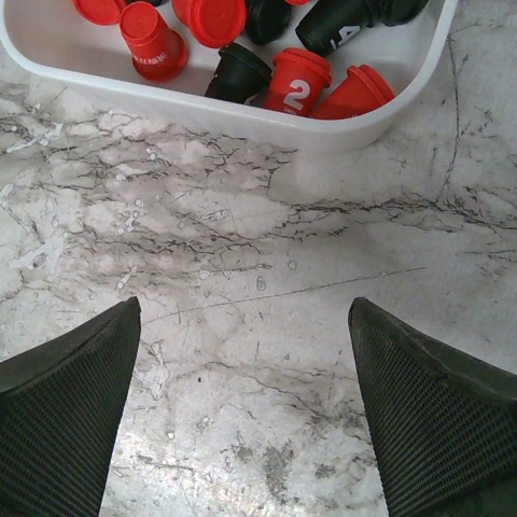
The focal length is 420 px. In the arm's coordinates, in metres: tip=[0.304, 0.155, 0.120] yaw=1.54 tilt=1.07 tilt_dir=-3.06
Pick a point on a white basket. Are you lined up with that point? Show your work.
White basket: pixel (46, 37)
Where the gripper would land, going straight down: (277, 323)
Gap right in the picture ~ -0.141 m
Gap up in the picture ~ 0.181 m
Picture right, in the arm's axes = (cos(yaw), sin(yaw)) = (cos(1.54), sin(1.54)) = (0.031, 1.000)
Picture up, in the arm's axes = (-sin(yaw), cos(yaw)) = (-1.000, 0.031)
Move = gap right * picture right + gap up * picture up = -0.141 * (0.031, 1.000) + 0.181 * (-1.000, 0.031) = (-0.185, -0.135) m
Goal = tip + move = (0.304, 0.155) + (-0.185, -0.135) = (0.119, 0.020) m
Length of the move = sqrt((-0.185)**2 + (-0.135)**2) = 0.229 m
Lined up (within 0.02 m)? 0.229 >= 0.02, so no
